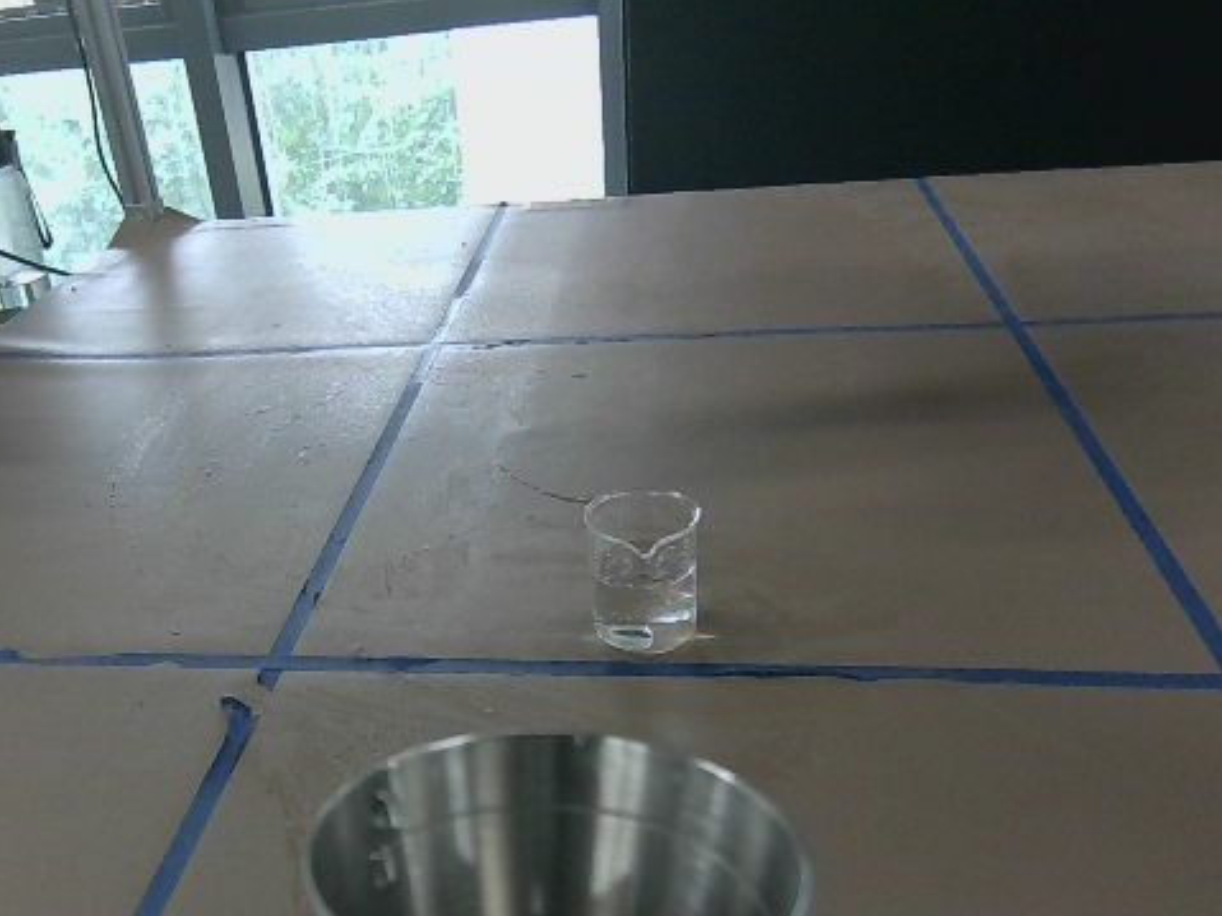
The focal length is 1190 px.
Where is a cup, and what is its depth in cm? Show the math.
Position in the image: (628, 616)
Endpoints: (593, 571), (695, 571)
Apparent size = 695 - 593 = 102 px
Actual size ~ 4.4 cm
Distance = focal length * actual size / apparent size = 1190 * 4.4 / 102 = 51.3 cm
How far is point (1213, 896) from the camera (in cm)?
37.6
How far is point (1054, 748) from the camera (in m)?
0.44
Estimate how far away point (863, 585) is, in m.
0.55
